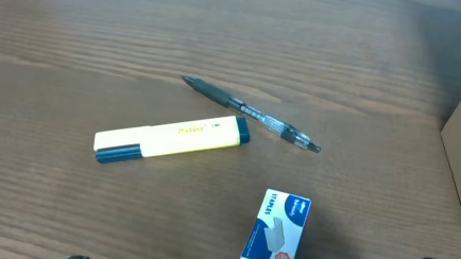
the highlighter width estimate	2.2 centimeters
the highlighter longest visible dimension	11.6 centimeters
